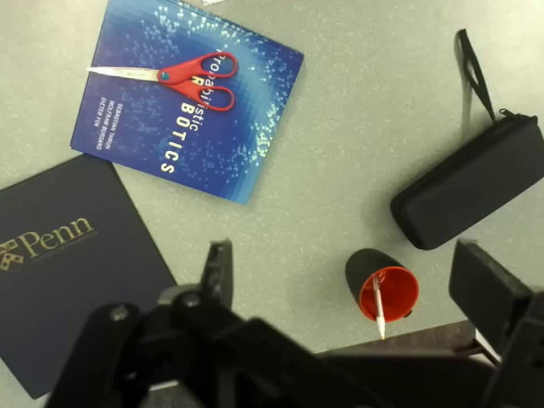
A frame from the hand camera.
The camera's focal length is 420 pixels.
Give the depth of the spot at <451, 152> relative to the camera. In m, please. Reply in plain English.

The depth of the spot at <451, 152> is 0.635 metres.

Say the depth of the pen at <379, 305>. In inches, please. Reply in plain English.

The distance between the lens and the pen at <379, 305> is 23.9 inches.

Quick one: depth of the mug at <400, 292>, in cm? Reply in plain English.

The mug at <400, 292> lies at roughly 63.2 centimetres from the camera.

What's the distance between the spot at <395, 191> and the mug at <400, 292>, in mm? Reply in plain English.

The distance separating the spot at <395, 191> and the mug at <400, 292> is roughly 153 millimetres.

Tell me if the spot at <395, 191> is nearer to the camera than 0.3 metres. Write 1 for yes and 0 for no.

0

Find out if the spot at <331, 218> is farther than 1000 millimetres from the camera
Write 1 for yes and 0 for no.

0

